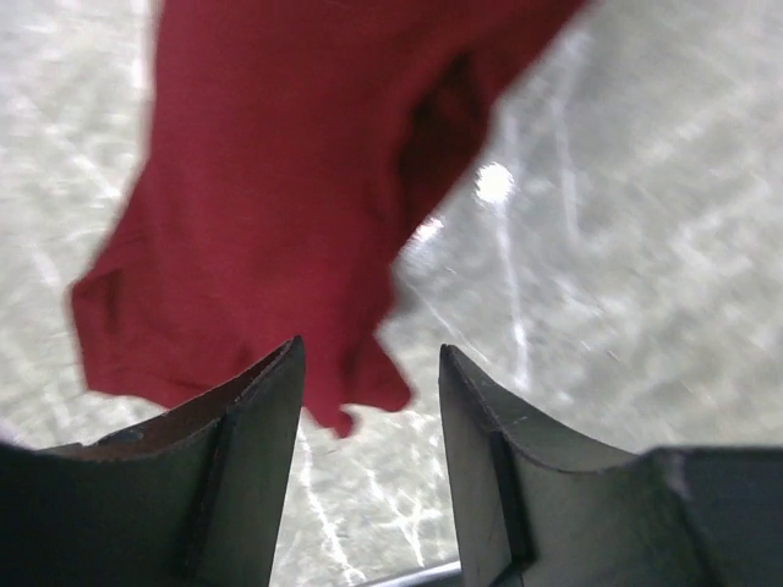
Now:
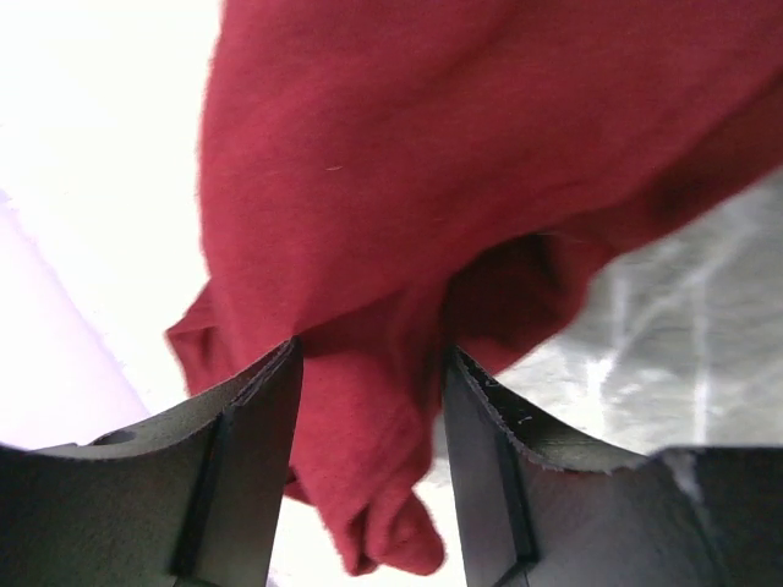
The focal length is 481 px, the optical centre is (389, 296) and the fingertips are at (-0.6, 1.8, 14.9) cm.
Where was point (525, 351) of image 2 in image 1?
[450, 184]
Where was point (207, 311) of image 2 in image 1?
[118, 254]
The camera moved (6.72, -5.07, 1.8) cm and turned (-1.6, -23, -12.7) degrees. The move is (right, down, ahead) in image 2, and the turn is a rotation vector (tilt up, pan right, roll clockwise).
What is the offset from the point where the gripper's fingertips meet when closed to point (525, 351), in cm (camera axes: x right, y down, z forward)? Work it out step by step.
Match in image 1: (450, 184)
Lens distortion: small
Without the rotation = (450, 184) rotated by (1.6, 23, 12.7) degrees = (700, 193)
Shift in x = 700 - 525 = 175 px
Pixels from centre = 700 - 389 = 311 px
Depth = (focal length * move right - pixels from centre * move ahead) / shift = (481 * 6.72 - 311 * 1.8) / 175 = (3232.32 - 559.8) / 175 = 2672.52 / 175 = 15.3 cm
Right of the camera = (x - centre x) * depth / focal length = (525 - 389) * 15.3 / 481 = 4.3 cm
Down from the camera = (y - centre y) * depth / focal length = (351 - 296) * 15.3 / 481 = 1.7 cm
From the fingertips = (right, down, depth) - fingertips = (4.3, 1.7, 15.3) - (-0.6, 1.8, 14.9) = (4.9, -0.1, 0.4) cm
Between the fingers? maybe
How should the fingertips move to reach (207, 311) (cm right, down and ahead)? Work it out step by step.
Match in image 1: (118, 254)
Lens distortion: small
Without the rotation = (118, 254) rotated by (1.6, 23, 12.7) degrees = (348, 214)
Shift in x = 348 - 207 = 141 px
Pixels from centre = 348 - 389 = -41 px
Depth = (focal length * move right - pixels from centre * move ahead) / shift = (481 * 6.72 - (-41) * 1.8) / 141 = (3232.32 - (-73.8)) / 141 = 3306.12 / 141 = 23.4 cm
Right of the camera = (x - centre x) * depth / focal length = (207 - 389) * 23.4 / 481 = -8.9 cm
Down from the camera = (y - centre y) * depth / focal length = (311 - 296) * 23.4 / 481 = 0.7 cm
From the fingertips = (right, down, depth) - fingertips = (-8.9, 0.7, 23.4) - (-0.6, 1.8, 14.9) = (-8.3, -1.1, 8.5) cm
Between the fingers? no
